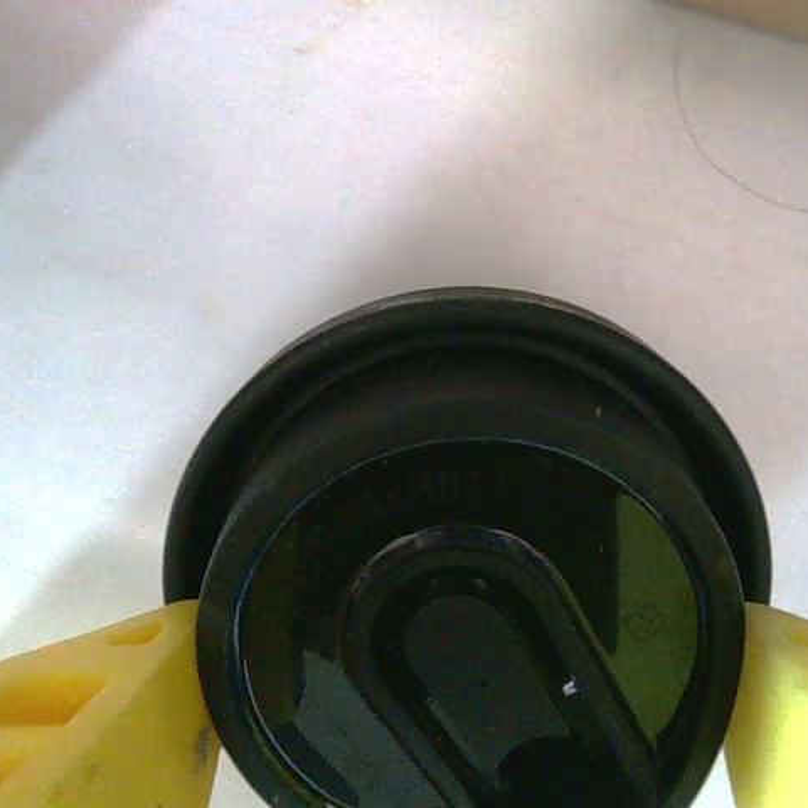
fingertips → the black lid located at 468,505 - 2.6 cm
